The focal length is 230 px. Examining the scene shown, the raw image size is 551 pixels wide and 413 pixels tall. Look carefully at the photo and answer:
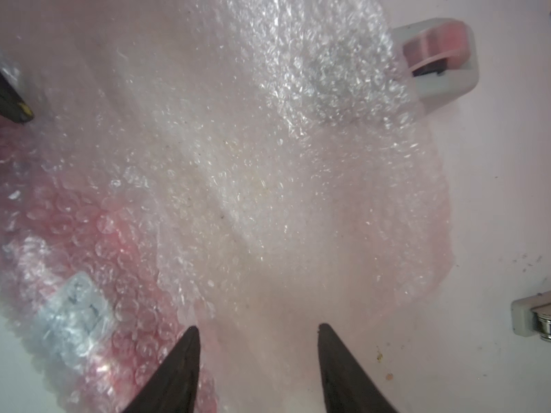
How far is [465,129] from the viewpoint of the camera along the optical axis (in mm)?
251

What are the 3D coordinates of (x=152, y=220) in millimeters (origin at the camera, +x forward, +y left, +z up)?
(155, 86, -9)

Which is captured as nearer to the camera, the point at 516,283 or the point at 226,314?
the point at 226,314

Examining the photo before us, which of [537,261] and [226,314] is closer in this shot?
[226,314]

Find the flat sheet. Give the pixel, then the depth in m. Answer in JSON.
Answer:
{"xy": [263, 178], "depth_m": 0.181}

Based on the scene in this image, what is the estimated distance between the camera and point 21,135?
11.8 cm

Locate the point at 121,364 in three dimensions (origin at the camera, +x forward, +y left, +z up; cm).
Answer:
(12.2, 8.5, -8.1)

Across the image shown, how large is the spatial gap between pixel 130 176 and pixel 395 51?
0.666 ft

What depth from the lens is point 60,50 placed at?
0.460 ft

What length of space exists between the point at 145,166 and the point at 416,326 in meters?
0.267

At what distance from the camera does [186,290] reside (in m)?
0.162

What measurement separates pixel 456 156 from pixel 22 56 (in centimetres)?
35.9

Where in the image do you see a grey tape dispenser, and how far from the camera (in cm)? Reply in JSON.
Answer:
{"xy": [439, 57], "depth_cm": 17.0}

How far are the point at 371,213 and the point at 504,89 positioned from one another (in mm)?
220

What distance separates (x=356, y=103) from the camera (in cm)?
19.3

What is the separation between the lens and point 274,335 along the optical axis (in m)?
0.182

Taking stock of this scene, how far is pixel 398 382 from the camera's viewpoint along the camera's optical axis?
21.8 centimetres

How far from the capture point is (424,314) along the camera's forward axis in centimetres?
22.9

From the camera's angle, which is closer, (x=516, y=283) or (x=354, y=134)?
(x=354, y=134)
